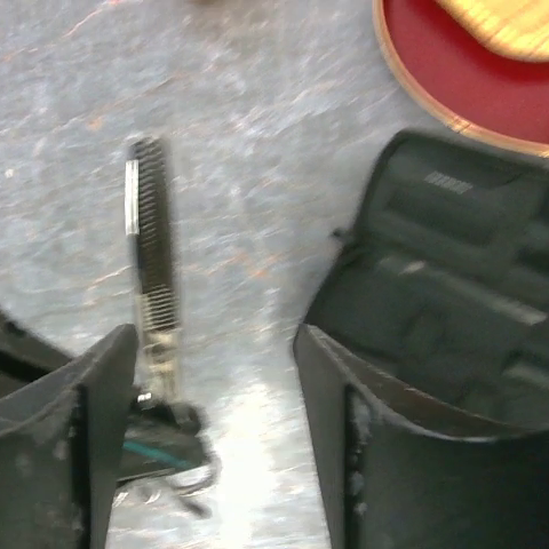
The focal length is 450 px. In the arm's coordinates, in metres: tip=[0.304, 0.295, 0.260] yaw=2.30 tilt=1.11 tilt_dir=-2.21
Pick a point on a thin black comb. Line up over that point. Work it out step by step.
Thin black comb: at (149, 235)
Where the gripper would land: (330, 354)
Offset right in the image ≈ -0.007 m
Offset up in the image ≈ 0.027 m
Image right, in the arm's axes = (cos(yaw), sin(yaw)) = (cos(2.30), sin(2.30)) = (-0.666, 0.746)
Image up, in the arm's axes = (-sin(yaw), cos(yaw)) = (-0.746, -0.666)
Move = offset right * image right + offset up * image up = -0.007 * (-0.666, 0.746) + 0.027 * (-0.746, -0.666) = (-0.015, -0.023) m
Target = tip + move = (0.304, 0.295) + (-0.015, -0.023) = (0.289, 0.272) m
Length of the move = sqrt((-0.015)^2 + (-0.023)^2) = 0.027 m
Already lined up (within 0.02 m)? 0.027 >= 0.02, so no
